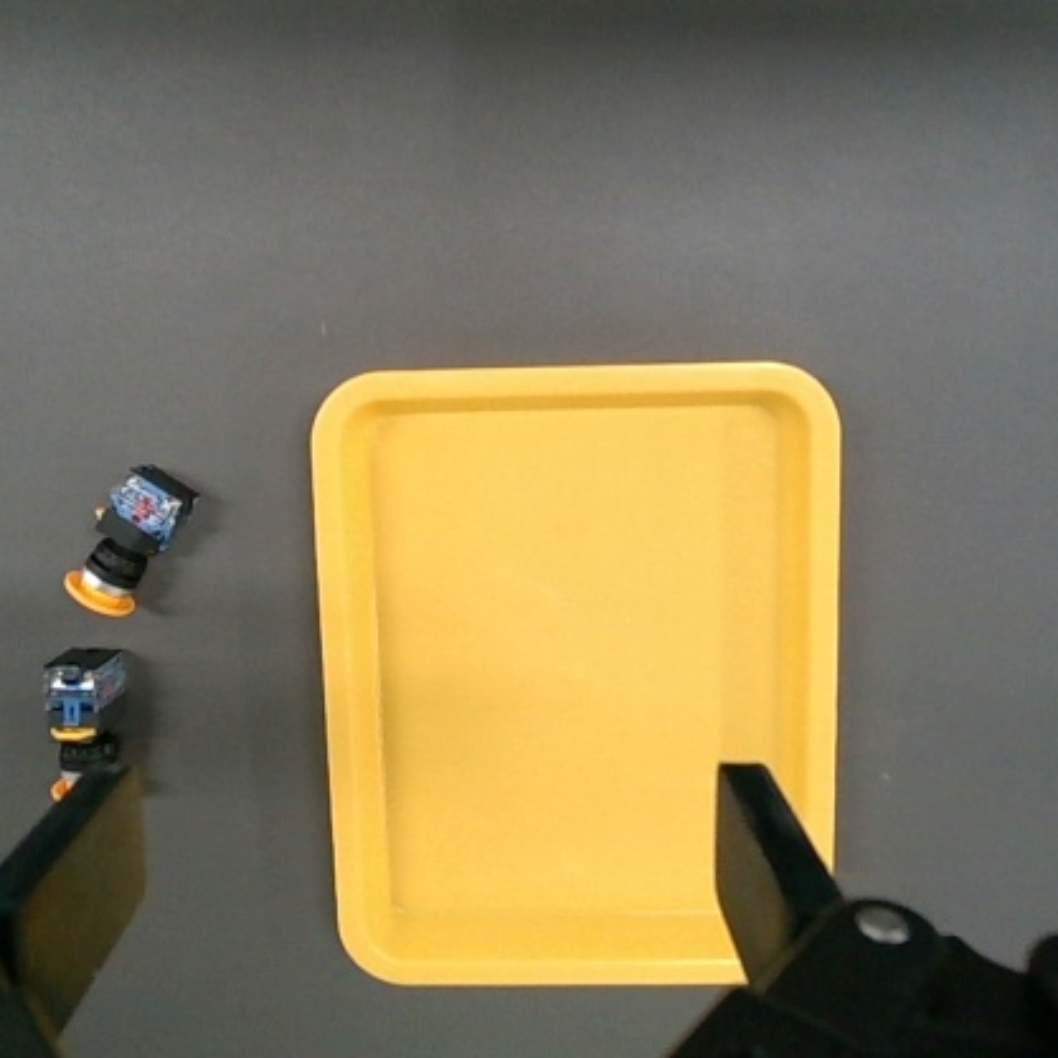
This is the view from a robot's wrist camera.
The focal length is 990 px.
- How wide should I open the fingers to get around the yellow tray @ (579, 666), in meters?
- 0.268 m
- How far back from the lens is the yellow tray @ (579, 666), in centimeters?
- 54.0 cm
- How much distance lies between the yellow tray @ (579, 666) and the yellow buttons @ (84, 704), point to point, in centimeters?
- 26.8 cm
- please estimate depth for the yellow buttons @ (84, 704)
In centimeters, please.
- 52.5 cm
